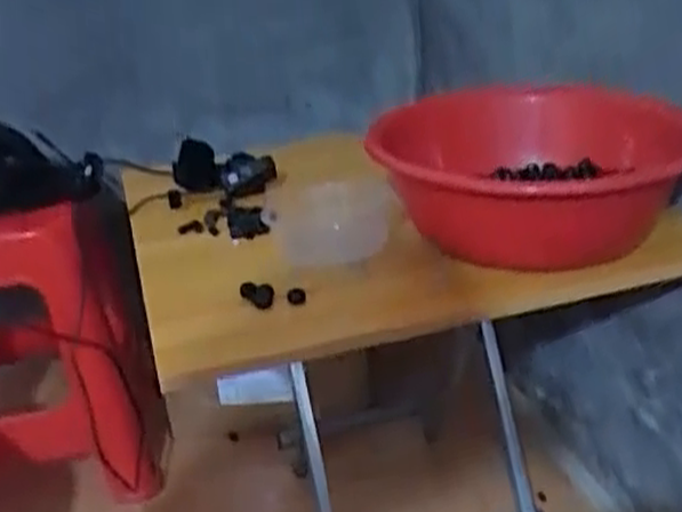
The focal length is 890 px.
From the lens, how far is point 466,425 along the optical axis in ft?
4.409

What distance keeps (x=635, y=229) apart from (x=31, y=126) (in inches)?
31.55

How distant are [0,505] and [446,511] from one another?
2.184ft

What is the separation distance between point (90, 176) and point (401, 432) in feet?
1.993

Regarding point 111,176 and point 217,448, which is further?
point 217,448

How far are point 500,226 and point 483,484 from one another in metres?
0.568

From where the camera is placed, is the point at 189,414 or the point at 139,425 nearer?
the point at 139,425

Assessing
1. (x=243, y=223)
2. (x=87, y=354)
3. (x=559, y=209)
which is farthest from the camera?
(x=87, y=354)

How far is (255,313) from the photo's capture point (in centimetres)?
86.4

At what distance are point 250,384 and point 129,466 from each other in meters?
0.215

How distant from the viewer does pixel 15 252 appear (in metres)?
1.157

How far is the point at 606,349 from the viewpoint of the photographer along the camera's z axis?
1328 millimetres

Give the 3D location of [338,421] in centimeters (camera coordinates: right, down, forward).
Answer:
(-0.4, 27.0, 146.1)

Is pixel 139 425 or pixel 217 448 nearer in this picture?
pixel 139 425

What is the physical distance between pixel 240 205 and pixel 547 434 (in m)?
0.740

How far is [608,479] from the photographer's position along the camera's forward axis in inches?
57.58

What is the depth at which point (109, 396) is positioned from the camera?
49.98 inches

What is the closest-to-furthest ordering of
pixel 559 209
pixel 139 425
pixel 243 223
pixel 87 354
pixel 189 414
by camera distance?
pixel 559 209, pixel 243 223, pixel 87 354, pixel 139 425, pixel 189 414

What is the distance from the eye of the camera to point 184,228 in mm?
1031

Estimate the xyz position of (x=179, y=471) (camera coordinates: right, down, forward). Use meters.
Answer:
(-0.268, 0.358, 1.495)

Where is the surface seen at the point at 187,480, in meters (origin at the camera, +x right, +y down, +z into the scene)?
(-0.249, 0.366, 1.467)

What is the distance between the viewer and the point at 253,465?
1435mm

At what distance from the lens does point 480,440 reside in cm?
133.5
